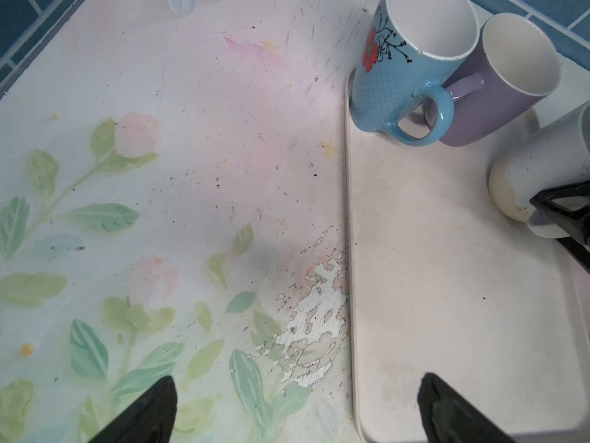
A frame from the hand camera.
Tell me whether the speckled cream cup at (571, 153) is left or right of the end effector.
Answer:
Going by the photo, right.
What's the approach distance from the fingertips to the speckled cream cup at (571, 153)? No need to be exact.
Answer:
0.16 m or so.
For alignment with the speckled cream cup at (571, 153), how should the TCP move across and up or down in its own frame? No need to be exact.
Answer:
You'd move 0.24 m right and 0.05 m up.
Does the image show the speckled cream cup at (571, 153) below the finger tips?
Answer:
No.
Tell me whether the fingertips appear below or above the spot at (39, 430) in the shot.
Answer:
The fingertips appear above the spot at (39, 430) in the shot.
